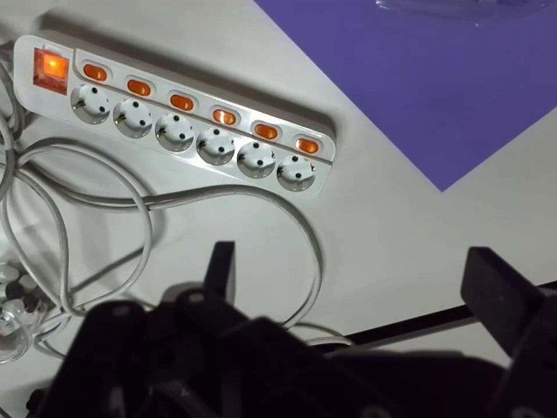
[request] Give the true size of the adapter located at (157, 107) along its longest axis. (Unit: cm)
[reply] Roughly 31.3 cm at its longest.
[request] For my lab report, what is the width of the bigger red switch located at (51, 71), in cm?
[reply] That'd be about 3.1 cm.
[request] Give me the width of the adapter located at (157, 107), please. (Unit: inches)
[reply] Probably around 3.1 in.
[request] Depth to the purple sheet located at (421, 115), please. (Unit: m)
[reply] Looks like 0.432 m.
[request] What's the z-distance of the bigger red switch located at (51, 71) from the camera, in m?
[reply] About 0.393 m from the camera.
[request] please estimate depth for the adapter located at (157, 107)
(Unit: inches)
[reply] About 15.9 in from the camera.
